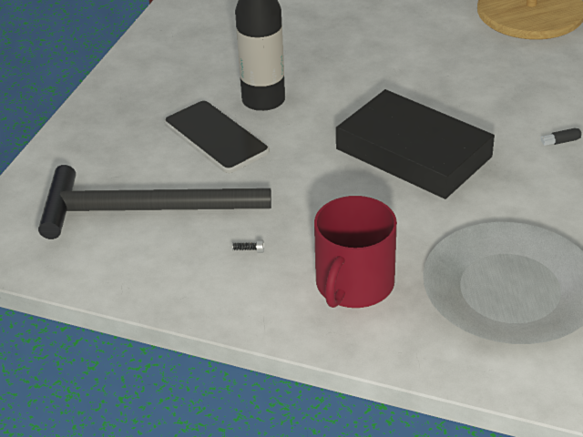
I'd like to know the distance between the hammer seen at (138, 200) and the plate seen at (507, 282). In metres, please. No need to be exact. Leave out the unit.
0.4
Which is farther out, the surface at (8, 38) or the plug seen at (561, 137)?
surface at (8, 38)
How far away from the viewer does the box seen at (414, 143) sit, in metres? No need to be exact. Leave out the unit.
1.4
